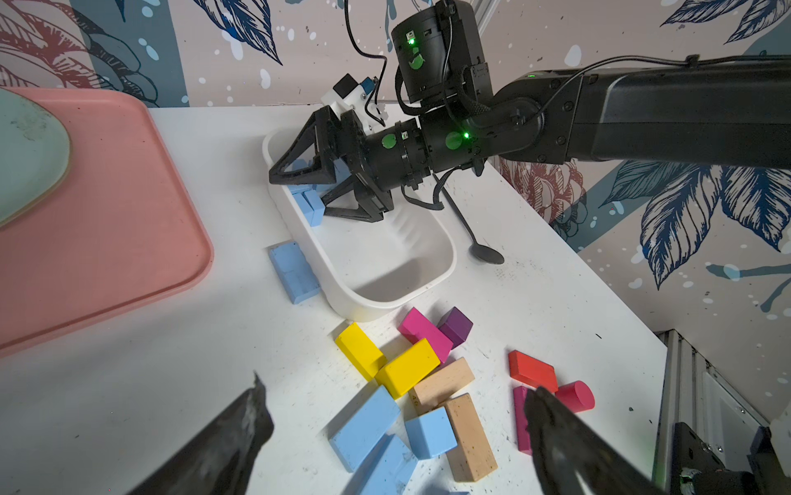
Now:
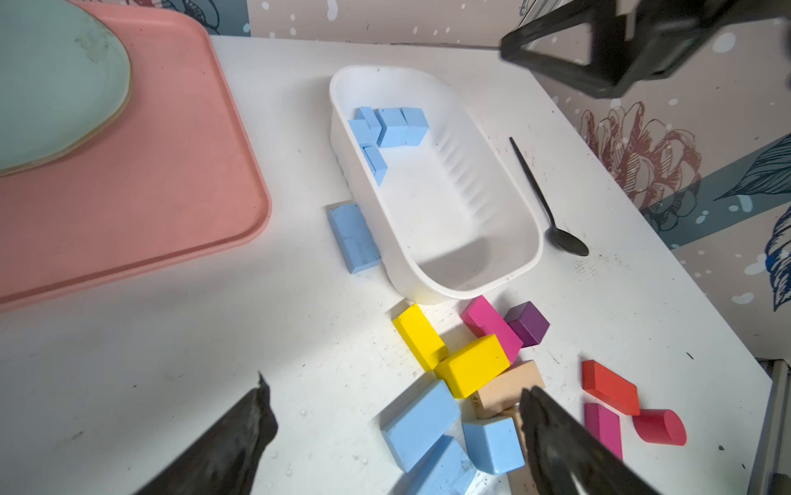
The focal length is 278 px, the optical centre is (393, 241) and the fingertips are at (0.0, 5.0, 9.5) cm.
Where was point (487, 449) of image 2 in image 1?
[423, 437]
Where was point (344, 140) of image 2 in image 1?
[278, 189]
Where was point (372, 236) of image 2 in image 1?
[311, 269]
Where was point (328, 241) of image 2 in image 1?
[270, 278]
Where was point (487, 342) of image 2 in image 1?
[419, 346]
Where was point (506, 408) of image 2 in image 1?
[441, 401]
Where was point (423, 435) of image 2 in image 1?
[366, 437]
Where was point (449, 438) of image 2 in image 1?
[391, 435]
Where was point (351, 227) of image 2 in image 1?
[291, 263]
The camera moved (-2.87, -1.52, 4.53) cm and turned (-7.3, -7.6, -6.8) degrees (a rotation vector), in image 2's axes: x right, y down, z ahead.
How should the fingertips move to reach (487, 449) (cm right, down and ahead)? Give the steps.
In image 1: (423, 437)
Lens distortion: small
Corrected for the turn = (423, 437) rotated by (7.3, 7.6, 6.8) degrees = (437, 395)
Disparity in y = 395 - 449 = -54 px
Pixels from centre = 395 - 241 = 154 px
Depth = (focal length · move down - pixels from centre · move ahead) / disparity = (278 · (-1.52) - 154 · 4.53) / (-54) = (-422.56 - 697.62) / (-54) = -1120.18 / (-54) = 20.7 cm
Right of the camera ≈ 7.0 cm
Down from the camera ≈ 14.5 cm
From the fingertips = (right, down, depth) - fingertips = (7.0, 14.5, 20.7) - (0.0, 5.0, 9.5) = (7.0, 9.5, 11.2) cm
Between the fingers? no
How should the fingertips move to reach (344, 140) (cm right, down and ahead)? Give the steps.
In image 1: (278, 189)
Lens distortion: small
Corrected for the turn = (278, 189) rotated by (7.3, 7.6, 6.8) degrees = (325, 143)
Disparity in x = 325 - 344 = -19 px
Pixels from centre = 325 - 393 = -68 px
Depth = (focal length · move right - pixels from centre · move ahead) / disparity = (278 · (-2.87) - (-68) · 4.53) / (-19) = (-797.86 - (-308.04)) / (-19) = -489.82 / (-19) = 25.8 cm
Right of the camera ≈ -4.6 cm
Down from the camera ≈ -8.8 cm
From the fingertips = (right, down, depth) - fingertips = (-4.6, -8.8, 25.8) - (0.0, 5.0, 9.5) = (-4.6, -13.8, 16.3) cm
Between the fingers? no
